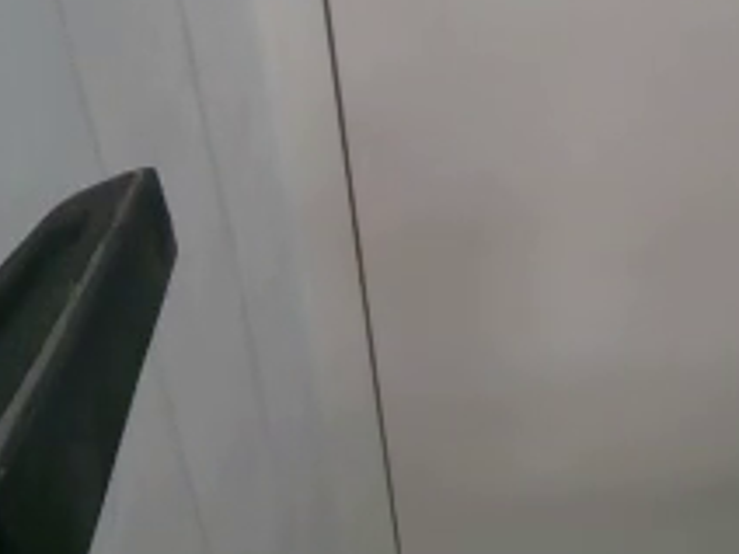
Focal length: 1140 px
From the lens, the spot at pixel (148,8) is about 37 centimeters away.
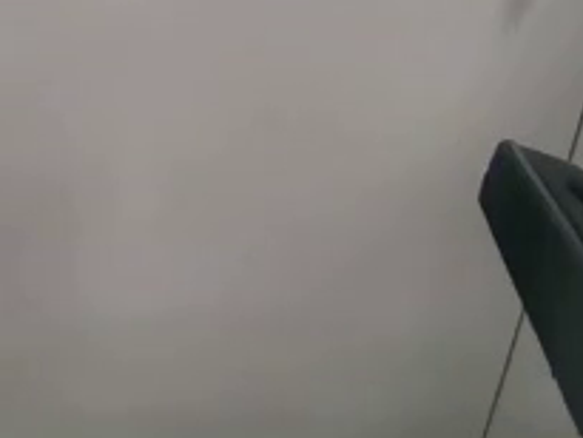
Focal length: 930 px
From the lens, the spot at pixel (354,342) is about 72 centimeters away.
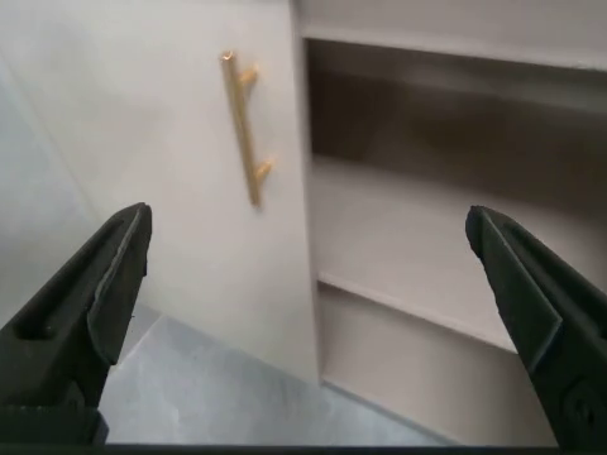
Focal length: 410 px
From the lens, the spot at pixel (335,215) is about 58 centimeters away.
